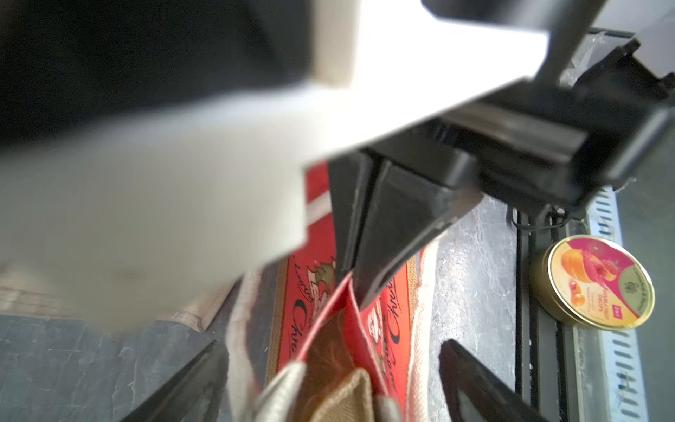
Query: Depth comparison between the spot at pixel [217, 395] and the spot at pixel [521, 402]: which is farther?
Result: the spot at pixel [217, 395]
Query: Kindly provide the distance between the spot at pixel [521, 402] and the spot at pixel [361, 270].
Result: roughly 6.1 cm
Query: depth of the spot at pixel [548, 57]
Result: roughly 6.3 cm
